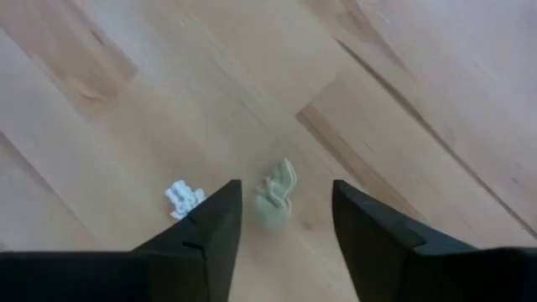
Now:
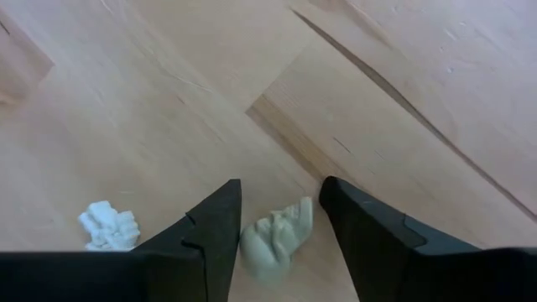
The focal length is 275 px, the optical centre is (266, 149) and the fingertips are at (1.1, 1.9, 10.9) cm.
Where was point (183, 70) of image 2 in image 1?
[246, 80]
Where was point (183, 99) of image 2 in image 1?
[244, 102]
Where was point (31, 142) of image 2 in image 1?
[122, 131]
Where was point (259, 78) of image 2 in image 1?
[306, 90]
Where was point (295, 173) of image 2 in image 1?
[330, 163]
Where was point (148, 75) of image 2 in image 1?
[217, 82]
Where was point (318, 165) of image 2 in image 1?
[348, 159]
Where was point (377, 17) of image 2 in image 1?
[401, 49]
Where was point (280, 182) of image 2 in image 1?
[318, 168]
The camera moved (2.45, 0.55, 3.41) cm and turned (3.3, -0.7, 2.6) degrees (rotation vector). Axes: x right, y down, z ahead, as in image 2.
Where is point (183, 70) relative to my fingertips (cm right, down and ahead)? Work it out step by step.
In image 1: (246, 80)
Lens distortion: small
With the camera's turn undone = (246, 80) rotated by (-3.3, 0.7, -2.6) degrees = (247, 98)
Shift in x = 247 - 183 = 64 px
Pixels from centre = 247 - 266 = -19 px
Depth = (focal length × move right - pixels from centre × move ahead) / shift = (275 × 2.45 - (-19) × 3.41) / 64 = (673.75 - (-64.79)) / 64 = 738.54 / 64 = 11.5 cm
Right of the camera = (x - centre x) × depth / focal length = (183 - 266) × 11.5 / 275 = -3.5 cm
Down from the camera = (y - centre y) × depth / focal length = (70 - 149) × 11.5 / 275 = -3.3 cm
Offset = (right, down, depth) - fingertips = (-3.5, -3.3, 11.5) - (1.1, 1.9, 10.9) = (-4.6, -5.2, 0.6) cm
If I closed now, would that point be between the fingertips? no
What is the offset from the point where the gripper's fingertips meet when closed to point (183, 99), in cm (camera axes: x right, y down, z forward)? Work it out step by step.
In image 1: (244, 102)
Lens distortion: small
With the camera's turn undone = (244, 102) rotated by (-3.3, 0.7, -2.6) degrees = (246, 119)
Shift in x = 246 - 183 = 63 px
Pixels from centre = 246 - 266 = -20 px
Depth = (focal length × move right - pixels from centre × move ahead) / shift = (275 × 2.45 - (-20) × 3.41) / 63 = (673.75 - (-68.2)) / 63 = 741.95 / 63 = 11.8 cm
Right of the camera = (x - centre x) × depth / focal length = (183 - 266) × 11.8 / 275 = -3.6 cm
Down from the camera = (y - centre y) × depth / focal length = (99 - 149) × 11.8 / 275 = -2.1 cm
Offset = (right, down, depth) - fingertips = (-3.6, -2.1, 11.8) - (1.1, 1.9, 10.9) = (-4.7, -4.0, 0.9) cm
If I closed now, would that point be between the fingertips? no
